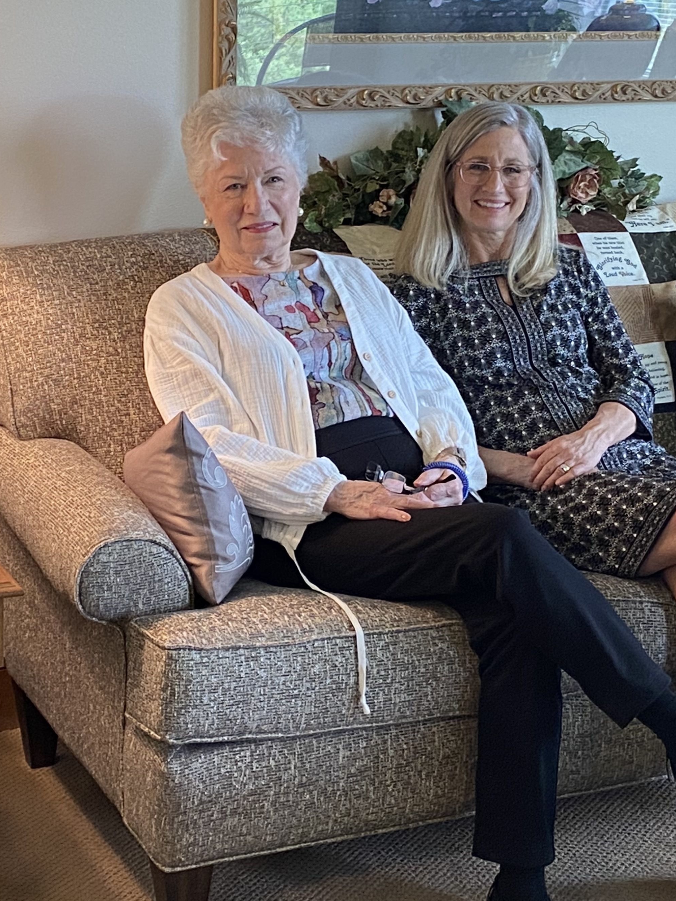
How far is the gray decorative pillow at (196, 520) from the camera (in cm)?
206.1
